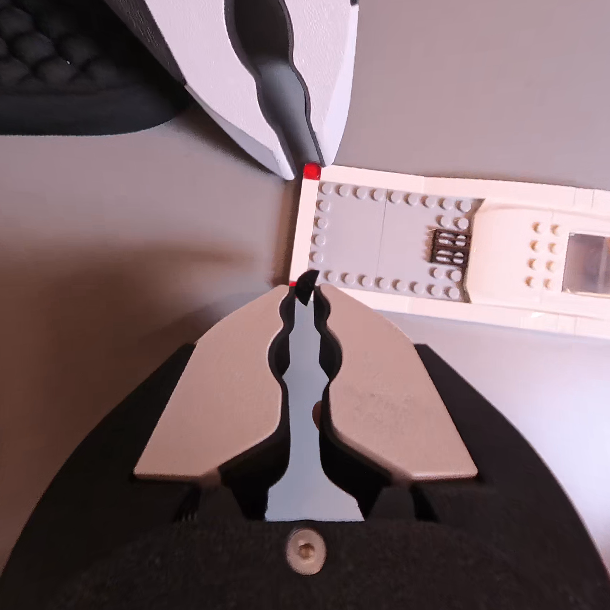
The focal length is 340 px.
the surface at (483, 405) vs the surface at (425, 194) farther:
the surface at (425, 194)
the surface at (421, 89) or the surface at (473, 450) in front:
the surface at (473, 450)
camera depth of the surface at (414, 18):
16.9 cm
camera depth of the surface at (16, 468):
17.3 cm
